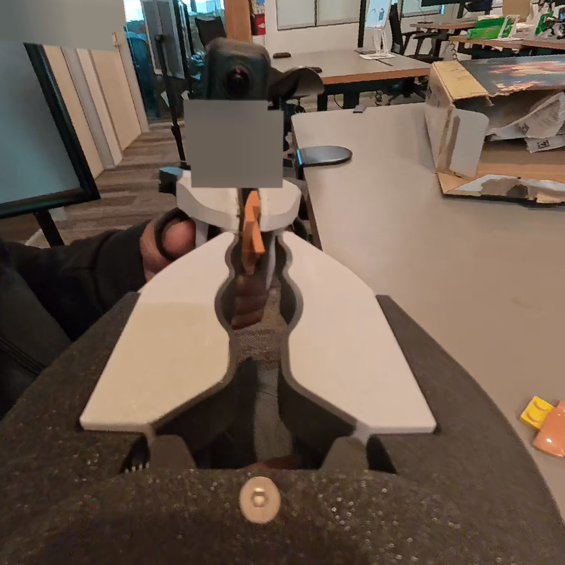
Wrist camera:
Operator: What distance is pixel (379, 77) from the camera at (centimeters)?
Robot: 160.0cm.
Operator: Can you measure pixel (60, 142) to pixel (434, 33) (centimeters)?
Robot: 454.4cm.
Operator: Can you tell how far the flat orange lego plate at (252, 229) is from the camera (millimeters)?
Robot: 125mm.
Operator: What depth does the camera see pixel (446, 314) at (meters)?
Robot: 0.223m.
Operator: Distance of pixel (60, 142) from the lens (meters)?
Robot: 0.530m.
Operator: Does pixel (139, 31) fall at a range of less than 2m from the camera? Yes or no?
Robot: No.
